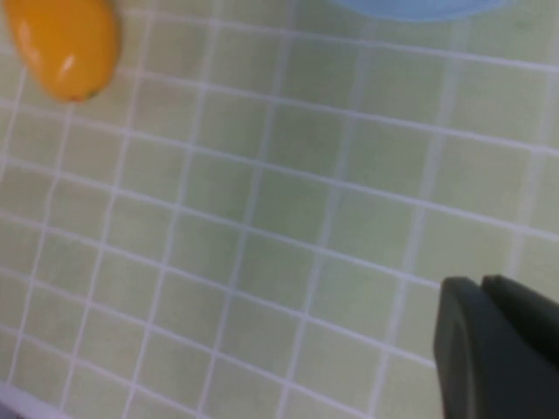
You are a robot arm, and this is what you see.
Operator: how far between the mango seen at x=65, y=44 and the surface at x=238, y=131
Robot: Approx. 114 millimetres.
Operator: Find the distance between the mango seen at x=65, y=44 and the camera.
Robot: Approx. 320 millimetres.
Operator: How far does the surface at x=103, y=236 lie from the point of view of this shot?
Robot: Approx. 357 millimetres.
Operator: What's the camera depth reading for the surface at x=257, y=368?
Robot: Approx. 318 millimetres.
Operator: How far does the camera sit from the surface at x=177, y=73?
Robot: Approx. 345 millimetres.
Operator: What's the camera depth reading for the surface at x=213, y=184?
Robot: Approx. 333 millimetres.
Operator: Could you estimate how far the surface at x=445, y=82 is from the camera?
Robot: Approx. 292 millimetres.
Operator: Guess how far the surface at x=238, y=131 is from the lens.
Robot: Approx. 330 millimetres.
